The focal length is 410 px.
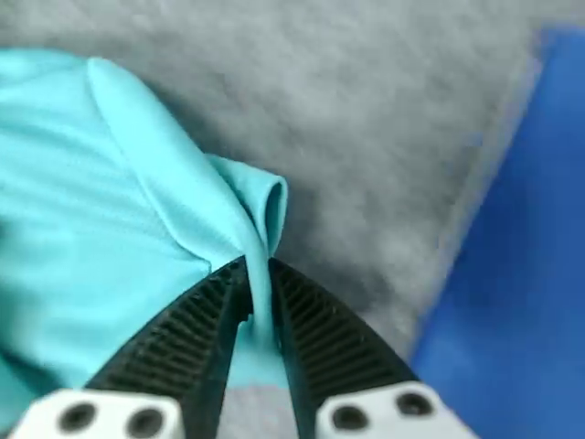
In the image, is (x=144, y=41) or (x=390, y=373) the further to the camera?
(x=144, y=41)

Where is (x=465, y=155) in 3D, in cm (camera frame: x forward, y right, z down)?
(12.4, 5.3, -1.8)

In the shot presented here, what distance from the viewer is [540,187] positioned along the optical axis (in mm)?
123

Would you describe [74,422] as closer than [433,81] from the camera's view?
Yes

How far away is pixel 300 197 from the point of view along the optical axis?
13.5 cm

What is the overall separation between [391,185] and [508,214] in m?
0.037

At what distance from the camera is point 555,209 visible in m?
0.125

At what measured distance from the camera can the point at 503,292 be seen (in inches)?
5.55

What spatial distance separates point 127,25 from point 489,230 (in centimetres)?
12.3

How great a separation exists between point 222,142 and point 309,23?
42mm

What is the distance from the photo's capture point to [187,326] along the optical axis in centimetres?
10.5

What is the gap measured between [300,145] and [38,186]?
87mm

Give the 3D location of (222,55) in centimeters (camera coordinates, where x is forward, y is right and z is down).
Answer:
(11.6, -1.8, -4.4)

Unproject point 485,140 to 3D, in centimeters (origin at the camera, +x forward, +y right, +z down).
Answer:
(12.1, 5.8, -2.1)

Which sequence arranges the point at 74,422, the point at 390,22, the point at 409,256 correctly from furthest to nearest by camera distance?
the point at 409,256 > the point at 390,22 > the point at 74,422

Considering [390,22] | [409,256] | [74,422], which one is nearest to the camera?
[74,422]

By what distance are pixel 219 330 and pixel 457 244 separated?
0.082m

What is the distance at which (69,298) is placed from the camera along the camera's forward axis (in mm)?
159

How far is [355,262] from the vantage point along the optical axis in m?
0.145

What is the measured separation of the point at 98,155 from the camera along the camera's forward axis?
0.442 feet

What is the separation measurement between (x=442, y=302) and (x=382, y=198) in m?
0.045

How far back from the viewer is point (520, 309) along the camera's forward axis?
143 millimetres
